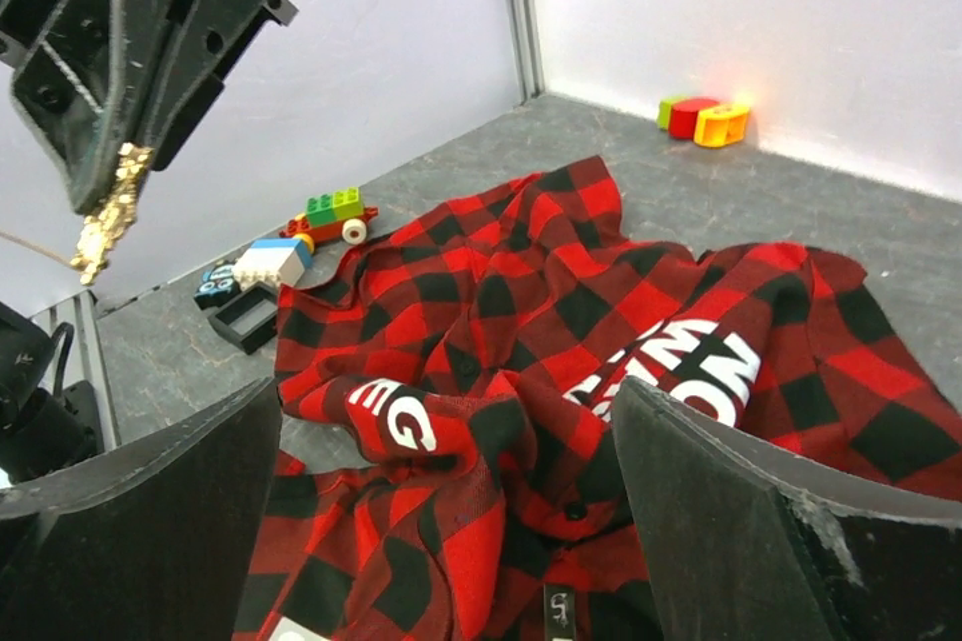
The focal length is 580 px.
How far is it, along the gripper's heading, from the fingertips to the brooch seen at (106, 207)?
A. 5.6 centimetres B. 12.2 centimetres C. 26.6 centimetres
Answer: A
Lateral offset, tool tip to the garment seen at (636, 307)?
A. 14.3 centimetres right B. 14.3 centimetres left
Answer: A
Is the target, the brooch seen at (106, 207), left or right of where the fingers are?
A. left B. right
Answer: A
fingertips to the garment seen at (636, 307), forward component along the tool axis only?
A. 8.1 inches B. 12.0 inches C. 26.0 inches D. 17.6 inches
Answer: A
